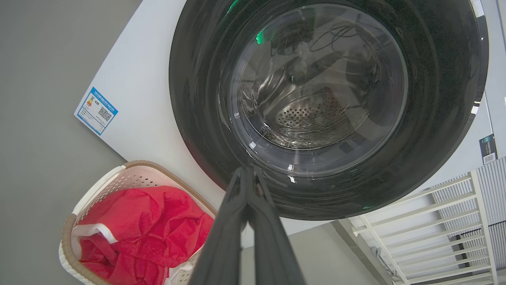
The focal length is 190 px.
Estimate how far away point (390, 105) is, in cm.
30.7
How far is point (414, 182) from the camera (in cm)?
31.2
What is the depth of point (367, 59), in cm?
29.1
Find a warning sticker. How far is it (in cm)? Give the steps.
Position in the image: (97, 112)
Opposite edges: (84, 101), (109, 122)
Apparent size = sqrt((109 - 84)^2 + (122 - 101)^2) = 33 px
Physical size: about 6.5 cm
Depth = focal length * physical size / apparent size = 190 * 6.5 / 33 = 37.4 cm
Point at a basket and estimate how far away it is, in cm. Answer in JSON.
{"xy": [141, 173], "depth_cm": 37.3}
